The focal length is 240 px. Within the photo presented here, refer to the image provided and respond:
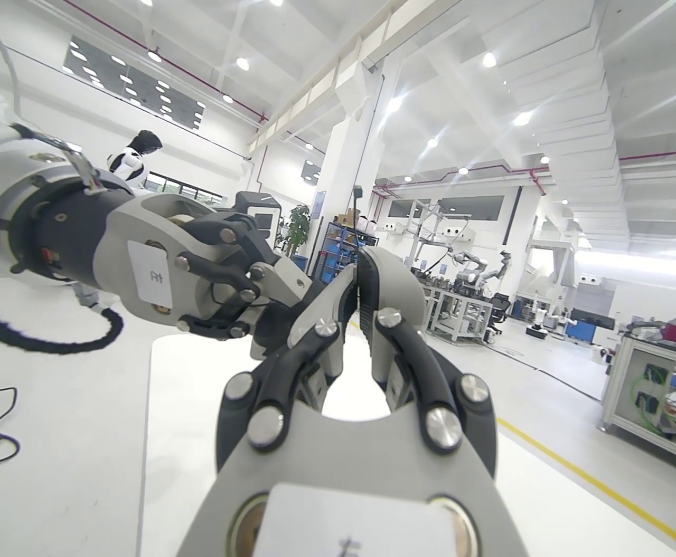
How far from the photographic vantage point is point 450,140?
5756 millimetres

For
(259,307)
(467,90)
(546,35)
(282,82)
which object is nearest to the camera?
(259,307)

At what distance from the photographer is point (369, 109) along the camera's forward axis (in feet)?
16.38

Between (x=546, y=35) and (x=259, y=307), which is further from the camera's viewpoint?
(x=546, y=35)

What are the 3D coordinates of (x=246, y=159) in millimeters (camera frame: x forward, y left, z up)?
(7767, 3704, 3371)

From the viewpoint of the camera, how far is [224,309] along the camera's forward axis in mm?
145

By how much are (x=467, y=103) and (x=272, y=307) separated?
5670 millimetres

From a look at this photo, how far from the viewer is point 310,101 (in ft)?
18.43

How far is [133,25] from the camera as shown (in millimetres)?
5226

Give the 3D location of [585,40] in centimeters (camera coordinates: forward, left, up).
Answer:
(294.2, -286.0, 277.1)

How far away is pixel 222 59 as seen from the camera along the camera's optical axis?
589.4 cm

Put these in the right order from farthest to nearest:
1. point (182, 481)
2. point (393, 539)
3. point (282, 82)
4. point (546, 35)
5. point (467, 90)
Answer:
point (282, 82) > point (467, 90) > point (546, 35) > point (182, 481) > point (393, 539)

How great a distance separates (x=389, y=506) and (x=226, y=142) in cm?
942.2

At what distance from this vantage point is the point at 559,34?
2.98 m

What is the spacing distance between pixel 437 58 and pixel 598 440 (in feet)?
17.50

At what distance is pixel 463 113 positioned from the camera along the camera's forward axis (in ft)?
16.12

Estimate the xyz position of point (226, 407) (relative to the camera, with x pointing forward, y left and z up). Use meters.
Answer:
(0.064, 0.036, -0.040)

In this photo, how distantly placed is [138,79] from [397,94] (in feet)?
22.55

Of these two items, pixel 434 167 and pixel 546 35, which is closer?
pixel 546 35

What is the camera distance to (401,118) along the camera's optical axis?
18.070ft

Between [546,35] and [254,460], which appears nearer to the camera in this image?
[254,460]

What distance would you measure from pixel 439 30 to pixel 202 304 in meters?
5.21

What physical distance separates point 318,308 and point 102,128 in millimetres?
8962
